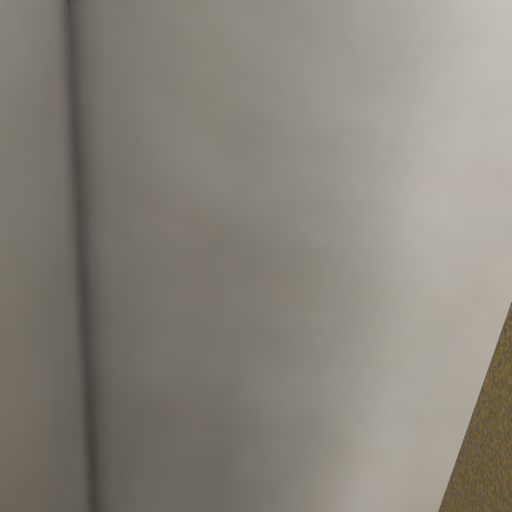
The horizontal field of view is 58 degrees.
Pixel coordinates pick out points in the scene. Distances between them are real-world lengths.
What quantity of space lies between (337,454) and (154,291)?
41.4 cm

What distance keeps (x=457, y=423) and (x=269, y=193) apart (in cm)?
47.7

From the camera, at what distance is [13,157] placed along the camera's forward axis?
1.578ft

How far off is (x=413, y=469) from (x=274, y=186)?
537mm

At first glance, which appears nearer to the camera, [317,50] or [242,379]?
[317,50]

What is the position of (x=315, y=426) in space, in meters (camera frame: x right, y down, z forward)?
(0.098, 0.282, 0.756)

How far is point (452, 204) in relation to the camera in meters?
0.60

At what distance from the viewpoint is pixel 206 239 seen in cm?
65.0

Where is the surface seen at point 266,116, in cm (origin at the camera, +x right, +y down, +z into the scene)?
(1.3, -17.7, 58.1)

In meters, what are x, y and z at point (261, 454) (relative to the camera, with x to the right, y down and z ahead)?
(0.009, 0.342, 0.788)

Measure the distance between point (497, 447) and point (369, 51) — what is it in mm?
438

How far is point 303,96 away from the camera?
1.863 ft

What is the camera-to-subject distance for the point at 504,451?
363 millimetres

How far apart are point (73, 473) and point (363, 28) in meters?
0.79

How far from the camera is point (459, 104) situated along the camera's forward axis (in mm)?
556

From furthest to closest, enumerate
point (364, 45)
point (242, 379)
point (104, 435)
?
point (104, 435), point (242, 379), point (364, 45)

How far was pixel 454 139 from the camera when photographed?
57.1 cm

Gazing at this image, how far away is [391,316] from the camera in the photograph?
669mm

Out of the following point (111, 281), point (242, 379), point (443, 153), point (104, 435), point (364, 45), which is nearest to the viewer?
point (364, 45)

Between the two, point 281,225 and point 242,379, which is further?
point 242,379

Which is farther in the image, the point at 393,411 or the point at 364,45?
the point at 393,411

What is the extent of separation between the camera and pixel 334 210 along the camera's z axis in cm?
61.8

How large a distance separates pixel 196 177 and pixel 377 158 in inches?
9.41
